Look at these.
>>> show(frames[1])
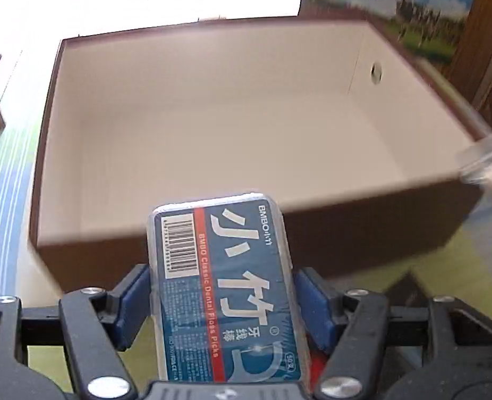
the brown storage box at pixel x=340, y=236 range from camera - 268 mm.
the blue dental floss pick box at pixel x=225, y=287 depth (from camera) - 139 mm.
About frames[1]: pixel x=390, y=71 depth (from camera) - 402 mm.
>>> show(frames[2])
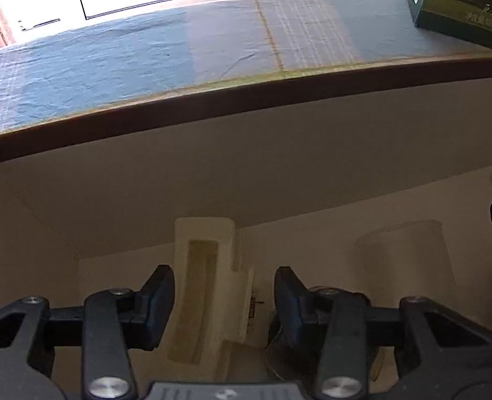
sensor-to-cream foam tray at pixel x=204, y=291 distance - 187 mm.
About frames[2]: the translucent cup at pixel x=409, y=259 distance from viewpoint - 221 mm.
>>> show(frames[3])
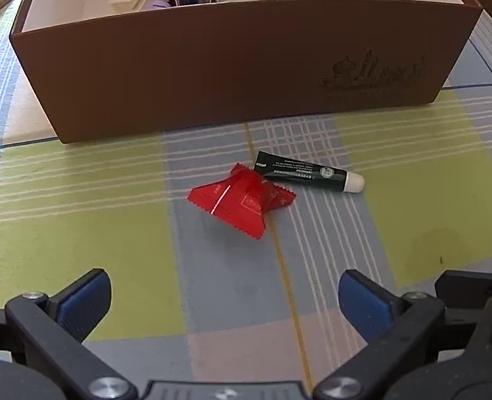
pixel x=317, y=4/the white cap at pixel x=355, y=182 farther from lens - The white cap at pixel x=355, y=182.
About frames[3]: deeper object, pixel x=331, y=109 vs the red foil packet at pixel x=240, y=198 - Pixel x=331, y=109.
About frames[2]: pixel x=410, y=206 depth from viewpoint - 243 mm.
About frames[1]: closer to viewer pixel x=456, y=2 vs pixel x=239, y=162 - Pixel x=239, y=162.
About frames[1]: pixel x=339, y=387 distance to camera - 63 mm.
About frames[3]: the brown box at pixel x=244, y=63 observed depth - 264 mm.
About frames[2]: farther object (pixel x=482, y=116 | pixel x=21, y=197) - Pixel x=482, y=116.
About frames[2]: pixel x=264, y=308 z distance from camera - 191 mm.
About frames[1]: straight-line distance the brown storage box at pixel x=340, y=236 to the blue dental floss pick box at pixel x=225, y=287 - 148 mm.
